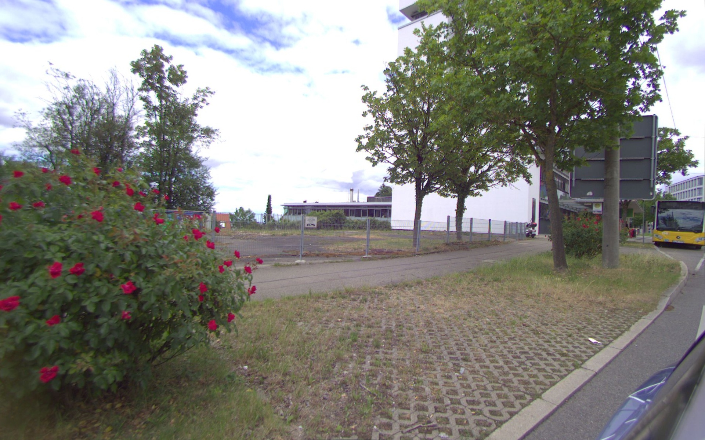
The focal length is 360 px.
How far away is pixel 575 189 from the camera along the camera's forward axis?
1414cm

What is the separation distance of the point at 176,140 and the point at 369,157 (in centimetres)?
2167

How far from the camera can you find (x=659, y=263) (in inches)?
396

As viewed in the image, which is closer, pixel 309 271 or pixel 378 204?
pixel 309 271

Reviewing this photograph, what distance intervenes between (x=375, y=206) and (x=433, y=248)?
1774 inches

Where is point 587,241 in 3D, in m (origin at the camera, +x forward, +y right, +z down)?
(11.69, 7.68, 0.79)

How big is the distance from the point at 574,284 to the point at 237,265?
757 centimetres

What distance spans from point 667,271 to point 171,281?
1221 centimetres

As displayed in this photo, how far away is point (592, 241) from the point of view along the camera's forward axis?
38.1ft

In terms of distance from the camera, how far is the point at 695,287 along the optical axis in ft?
26.7

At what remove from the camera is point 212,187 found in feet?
108

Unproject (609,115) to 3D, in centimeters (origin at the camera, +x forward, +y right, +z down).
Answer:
(880, 632, -234)

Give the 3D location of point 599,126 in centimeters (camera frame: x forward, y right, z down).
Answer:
(860, 593, -202)

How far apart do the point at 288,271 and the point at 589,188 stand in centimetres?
1221

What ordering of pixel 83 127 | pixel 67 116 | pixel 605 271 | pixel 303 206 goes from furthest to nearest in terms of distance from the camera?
pixel 303 206 > pixel 83 127 > pixel 67 116 > pixel 605 271

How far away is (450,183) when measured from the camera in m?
17.1

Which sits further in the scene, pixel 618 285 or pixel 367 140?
pixel 367 140

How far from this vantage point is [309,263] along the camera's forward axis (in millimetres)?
9587

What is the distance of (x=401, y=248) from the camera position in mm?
14727

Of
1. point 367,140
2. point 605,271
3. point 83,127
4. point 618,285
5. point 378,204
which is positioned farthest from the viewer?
point 378,204

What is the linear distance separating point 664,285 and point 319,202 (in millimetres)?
60834

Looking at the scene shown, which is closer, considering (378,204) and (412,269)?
(412,269)

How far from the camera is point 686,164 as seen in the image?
22.5m
